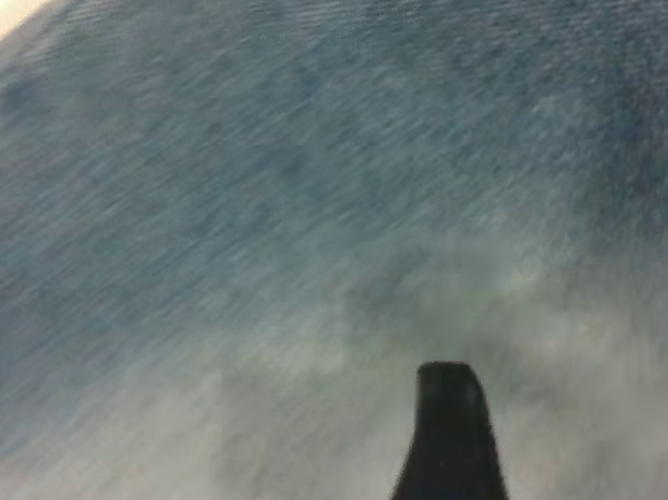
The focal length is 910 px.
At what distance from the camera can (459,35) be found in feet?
0.557

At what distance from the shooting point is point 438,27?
17.0cm

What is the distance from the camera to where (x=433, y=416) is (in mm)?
109

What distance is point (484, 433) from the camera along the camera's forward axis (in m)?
0.107

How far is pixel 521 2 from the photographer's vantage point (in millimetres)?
168

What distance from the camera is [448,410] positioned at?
110mm
